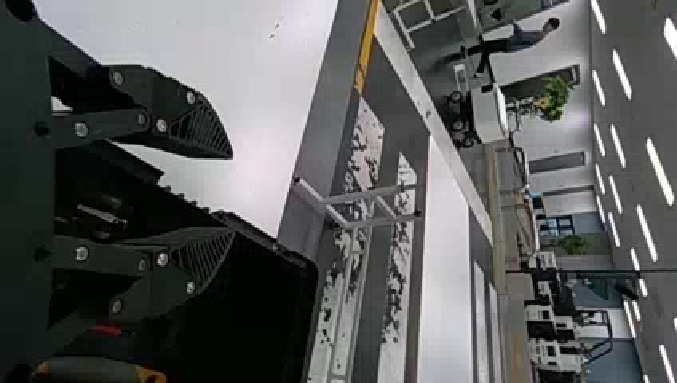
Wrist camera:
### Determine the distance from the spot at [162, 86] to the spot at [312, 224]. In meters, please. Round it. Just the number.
1.8

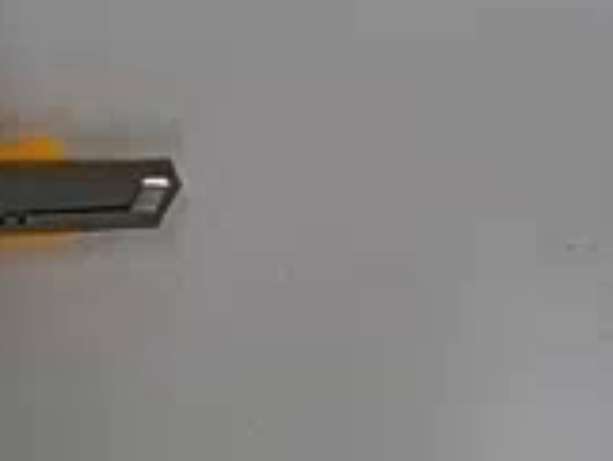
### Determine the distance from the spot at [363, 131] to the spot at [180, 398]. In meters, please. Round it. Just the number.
0.1

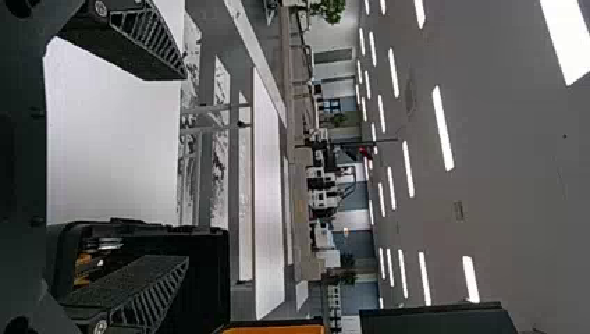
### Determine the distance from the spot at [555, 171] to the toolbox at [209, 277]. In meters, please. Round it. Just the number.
2.7

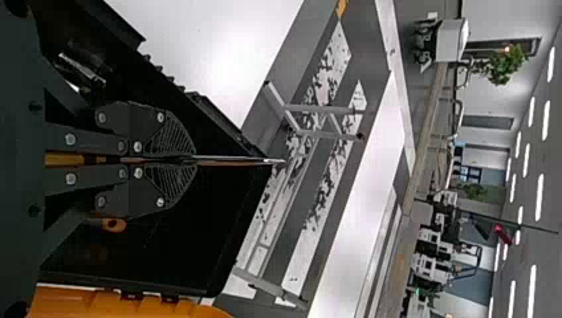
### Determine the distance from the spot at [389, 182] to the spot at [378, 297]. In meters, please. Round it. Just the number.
4.8

